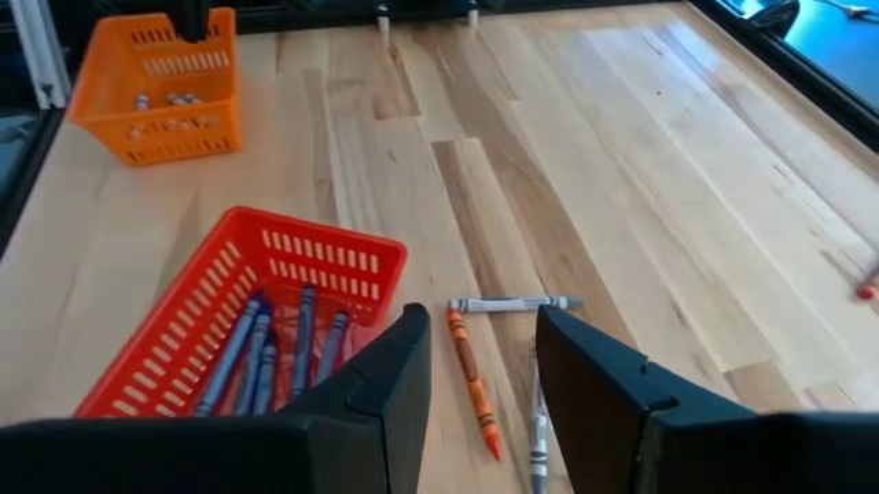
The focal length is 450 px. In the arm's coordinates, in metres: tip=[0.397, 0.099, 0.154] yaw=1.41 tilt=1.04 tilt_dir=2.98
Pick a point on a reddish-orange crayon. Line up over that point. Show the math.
Reddish-orange crayon: at (470, 373)
Where the gripper would land: (465, 476)
Error right in the picture ≈ 0.003 m
Error up in the picture ≈ 0.054 m
Picture right, in the arm's axes = (cos(yaw), sin(yaw)) = (cos(1.41), sin(1.41)) = (0.160, 0.987)
Picture up, in the arm's axes = (-sin(yaw), cos(yaw)) = (-0.987, 0.160)
Move = error right × picture right + error up × picture up = 0.003 × (0.160, 0.987) + 0.054 × (-0.987, 0.160) = (-0.053, 0.012) m
Goal = tip + move = (0.397, 0.099) + (-0.053, 0.012) = (0.344, 0.111) m
Length of the move = √((-0.053)² + 0.012²) = 0.054 m
Lined up to begin with (within 0.02 m)? 0.054 ≥ 0.02, so no
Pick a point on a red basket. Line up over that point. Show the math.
Red basket: at (263, 345)
Where the gripper would land: (465, 476)
Error right in the picture ≈ -0.121 m
Error up in the picture ≈ 0.067 m
Picture right, in the arm's axes = (cos(yaw), sin(yaw)) = (cos(1.41), sin(1.41)) = (0.160, 0.987)
Picture up, in the arm's axes = (-sin(yaw), cos(yaw)) = (-0.987, 0.160)
Move = error right × picture right + error up × picture up = -0.121 × (0.160, 0.987) + 0.067 × (-0.987, 0.160) = (-0.085, -0.109) m
Goal = tip + move = (0.397, 0.099) + (-0.085, -0.109) = (0.312, -0.010) m
Length of the move = √((-0.085)² + (-0.109)²) = 0.138 m
Lined up to begin with (within 0.02 m)? 0.138 ≥ 0.02, so no
